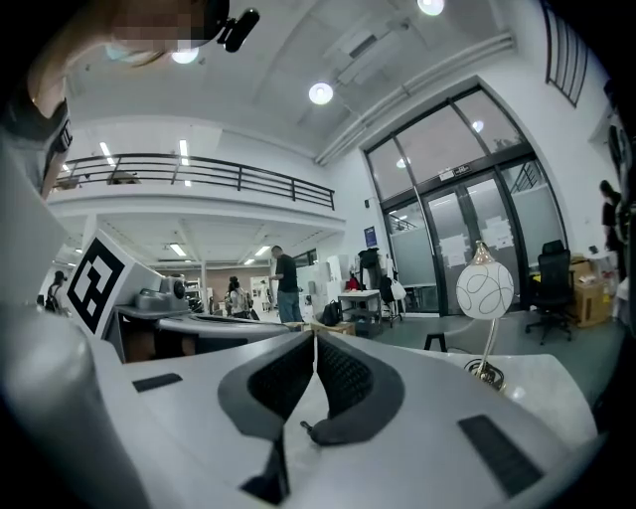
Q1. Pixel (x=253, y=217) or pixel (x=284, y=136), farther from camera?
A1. Pixel (x=284, y=136).

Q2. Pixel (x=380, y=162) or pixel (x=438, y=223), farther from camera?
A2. Pixel (x=380, y=162).

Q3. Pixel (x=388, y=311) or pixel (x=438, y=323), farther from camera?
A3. Pixel (x=388, y=311).

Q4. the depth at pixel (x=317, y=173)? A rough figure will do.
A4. Approx. 13 ft.

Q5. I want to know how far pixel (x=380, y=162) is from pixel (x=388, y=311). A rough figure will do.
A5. Approx. 12 ft.

